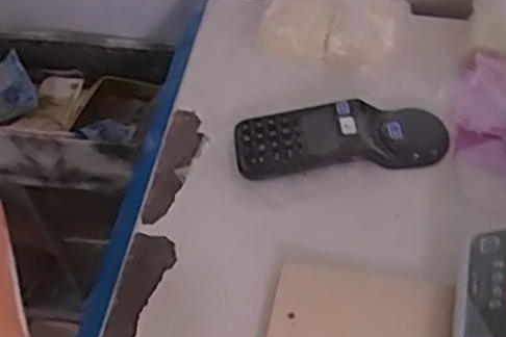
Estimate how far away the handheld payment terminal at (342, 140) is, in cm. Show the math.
Edge pixels: (234, 146), (447, 130)
Actual span ≈ 21.7 cm
Span in pixels = √((447 − 234)² + (146 − 130)²) = 214 px
Focal length ≈ 670 px
Depth = focal length × actual span / span in pixels = 670 × 21.7 / 214 = 67.9 cm
